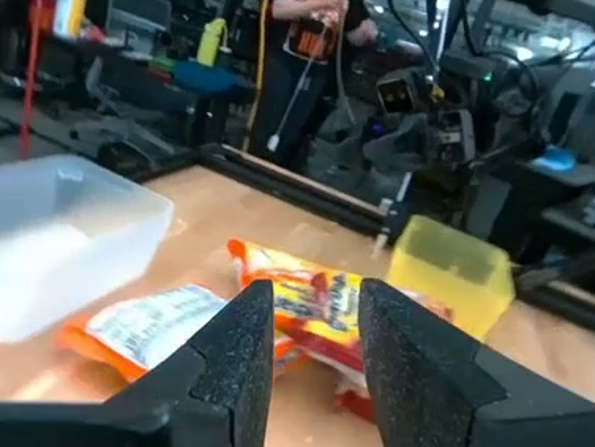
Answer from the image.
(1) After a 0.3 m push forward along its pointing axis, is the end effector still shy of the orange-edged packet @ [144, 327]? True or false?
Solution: false
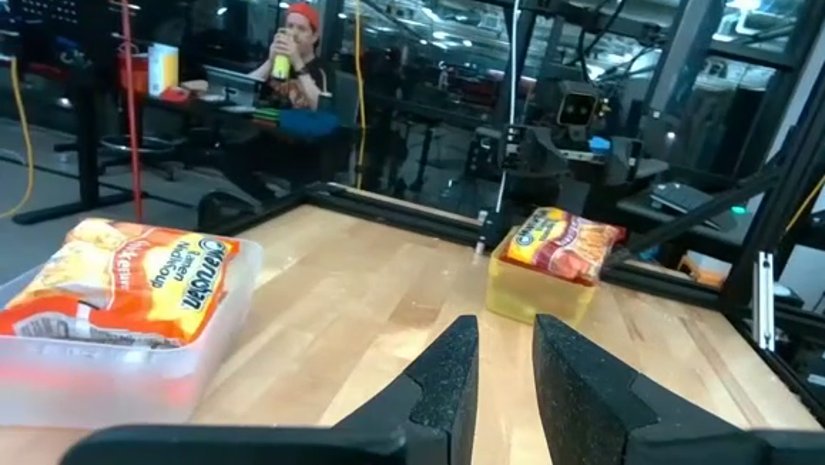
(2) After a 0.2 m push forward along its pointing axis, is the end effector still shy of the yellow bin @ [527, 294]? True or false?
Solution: true
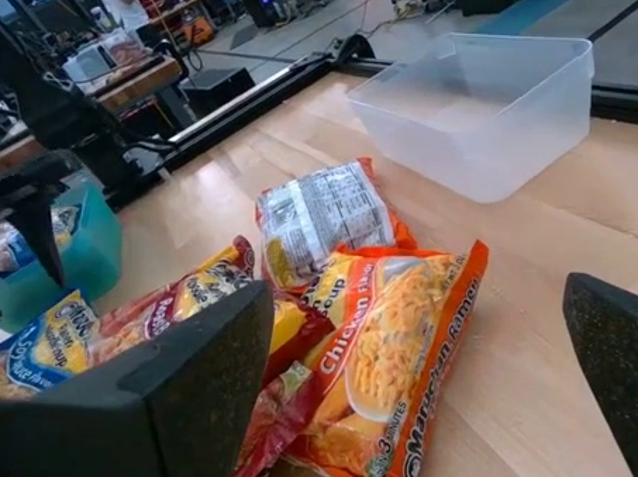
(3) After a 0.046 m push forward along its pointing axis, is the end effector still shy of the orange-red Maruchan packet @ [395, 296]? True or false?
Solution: true
